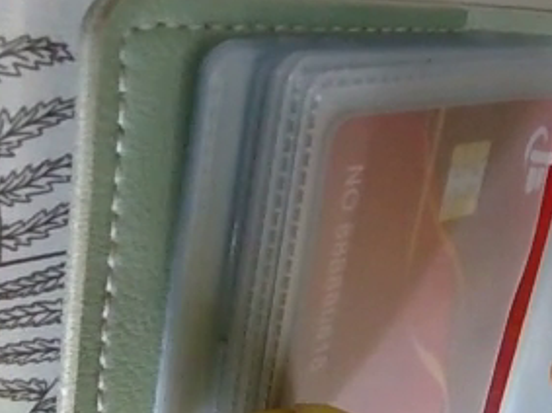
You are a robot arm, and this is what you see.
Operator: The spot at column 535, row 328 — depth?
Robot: 14.4 centimetres from the camera.
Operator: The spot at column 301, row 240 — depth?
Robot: 8.5 centimetres from the camera.
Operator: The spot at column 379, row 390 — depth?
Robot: 10.8 centimetres from the camera.
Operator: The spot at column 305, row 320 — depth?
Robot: 9.0 centimetres from the camera.
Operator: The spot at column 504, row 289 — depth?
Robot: 12.6 centimetres from the camera.
